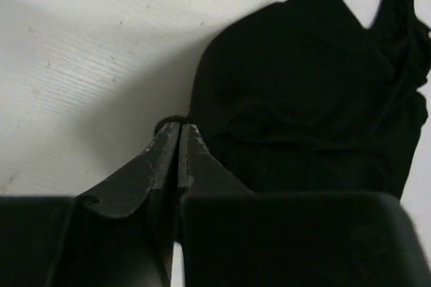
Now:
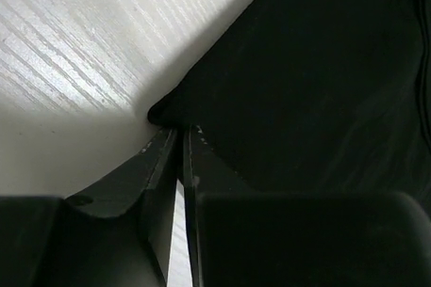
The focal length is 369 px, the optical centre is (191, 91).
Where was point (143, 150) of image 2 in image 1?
on the gripper
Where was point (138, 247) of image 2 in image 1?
on the gripper
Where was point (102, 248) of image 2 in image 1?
on the gripper
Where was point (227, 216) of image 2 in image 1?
on the gripper
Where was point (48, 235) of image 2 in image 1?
on the gripper
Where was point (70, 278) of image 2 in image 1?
on the gripper
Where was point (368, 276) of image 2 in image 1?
on the gripper
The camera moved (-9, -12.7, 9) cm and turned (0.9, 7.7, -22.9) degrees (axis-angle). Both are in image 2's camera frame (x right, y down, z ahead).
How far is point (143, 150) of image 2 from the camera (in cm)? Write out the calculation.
In image 1: it moves with the camera, so can't triangulate
Depth ≈ 11.0 cm
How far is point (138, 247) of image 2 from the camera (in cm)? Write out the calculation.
In image 1: it moves with the camera, so can't triangulate
Depth ≈ 6.4 cm
